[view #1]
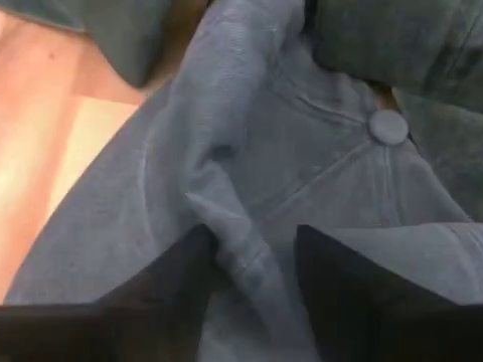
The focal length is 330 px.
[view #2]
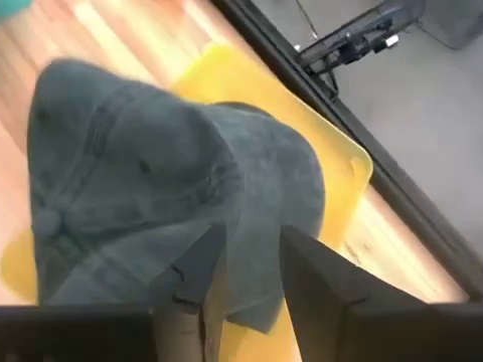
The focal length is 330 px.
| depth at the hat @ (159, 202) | 19.0 centimetres |
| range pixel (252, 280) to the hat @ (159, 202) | 7.5 centimetres |
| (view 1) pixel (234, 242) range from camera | 9.7 centimetres |
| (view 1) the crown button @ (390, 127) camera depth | 15.5 centimetres |
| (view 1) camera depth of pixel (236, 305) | 10.4 centimetres |
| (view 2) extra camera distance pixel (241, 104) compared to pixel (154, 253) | 13.7 centimetres |
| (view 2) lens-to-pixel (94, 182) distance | 18.8 centimetres |
